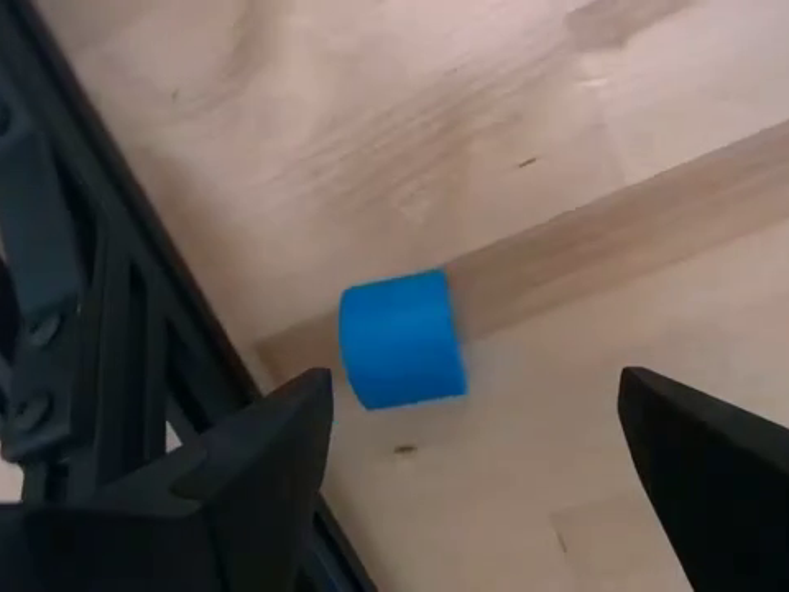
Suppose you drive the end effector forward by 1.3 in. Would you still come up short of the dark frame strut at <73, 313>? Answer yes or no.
no
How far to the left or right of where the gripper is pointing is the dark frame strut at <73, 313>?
left 9 cm
